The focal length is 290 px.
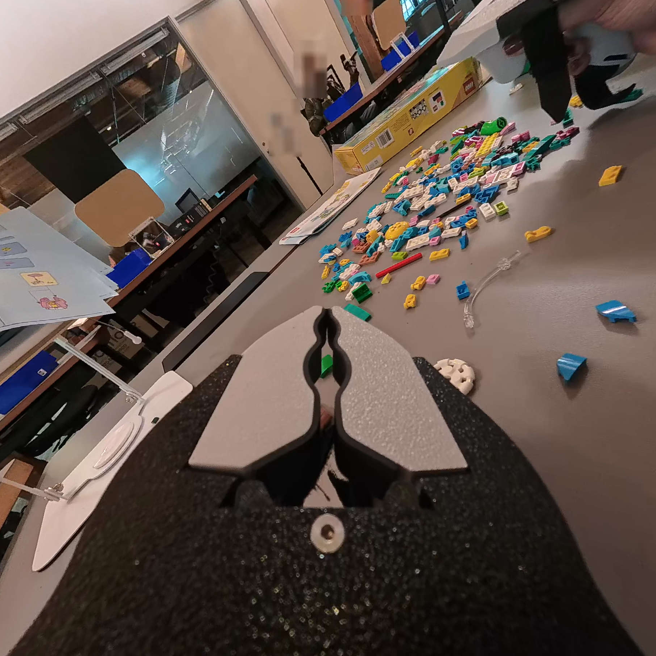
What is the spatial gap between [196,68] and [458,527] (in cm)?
478.2

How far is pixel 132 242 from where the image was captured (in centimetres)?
153.4

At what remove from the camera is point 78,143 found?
1.22 meters

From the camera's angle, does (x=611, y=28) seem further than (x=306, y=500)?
Yes

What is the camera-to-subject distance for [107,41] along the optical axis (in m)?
2.87

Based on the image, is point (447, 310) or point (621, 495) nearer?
point (621, 495)

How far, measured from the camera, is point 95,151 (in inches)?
50.11

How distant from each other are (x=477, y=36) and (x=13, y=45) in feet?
14.10

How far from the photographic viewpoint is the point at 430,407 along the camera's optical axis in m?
0.08

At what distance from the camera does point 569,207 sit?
0.21 m

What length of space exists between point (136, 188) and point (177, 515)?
179.4 cm

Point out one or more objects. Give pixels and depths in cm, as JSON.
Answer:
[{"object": "grey table", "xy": [598, 473], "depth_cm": 10.7}]

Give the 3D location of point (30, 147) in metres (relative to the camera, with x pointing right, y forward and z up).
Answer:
(-2.913, 2.834, 1.762)

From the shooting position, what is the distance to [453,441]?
0.07m

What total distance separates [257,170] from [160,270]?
117.35 inches

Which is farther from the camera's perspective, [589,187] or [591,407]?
[589,187]

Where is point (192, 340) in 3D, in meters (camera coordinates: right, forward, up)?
(-0.252, 0.538, -0.024)

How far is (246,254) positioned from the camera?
418.1 centimetres
